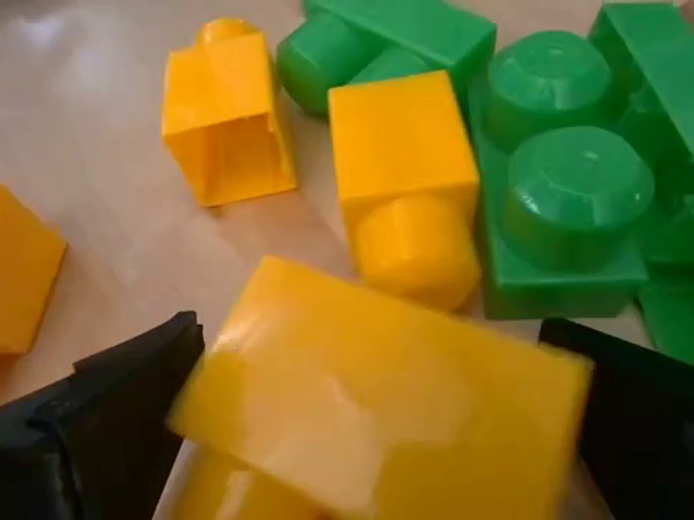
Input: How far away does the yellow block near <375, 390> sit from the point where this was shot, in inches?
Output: 3.0 in.
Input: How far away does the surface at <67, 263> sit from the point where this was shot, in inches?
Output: 5.5 in.
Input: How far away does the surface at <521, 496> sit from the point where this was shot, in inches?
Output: 2.6 in.
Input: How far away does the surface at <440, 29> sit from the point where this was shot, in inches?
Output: 5.0 in.
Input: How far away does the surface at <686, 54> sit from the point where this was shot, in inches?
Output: 4.0 in.
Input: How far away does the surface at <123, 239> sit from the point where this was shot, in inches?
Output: 5.6 in.
